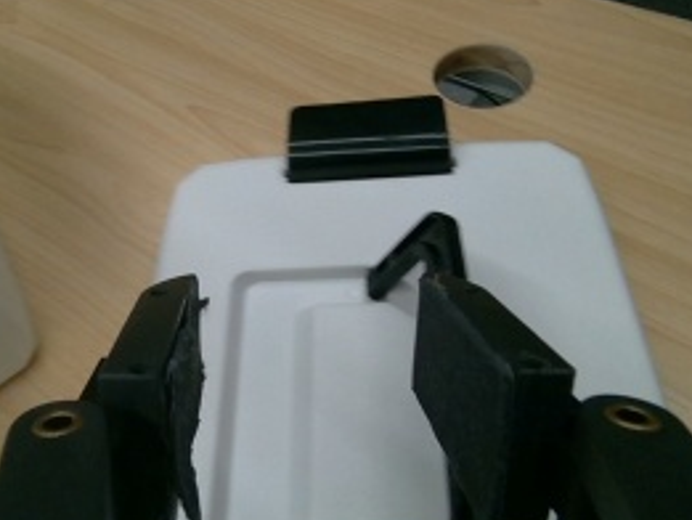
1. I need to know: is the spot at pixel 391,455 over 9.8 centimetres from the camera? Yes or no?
yes
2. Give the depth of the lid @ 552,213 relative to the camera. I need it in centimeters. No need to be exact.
23 centimetres, roughly.
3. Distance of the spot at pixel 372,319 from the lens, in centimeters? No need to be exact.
Roughly 21 centimetres.
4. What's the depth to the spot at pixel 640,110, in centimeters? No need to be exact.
Maybe 29 centimetres.
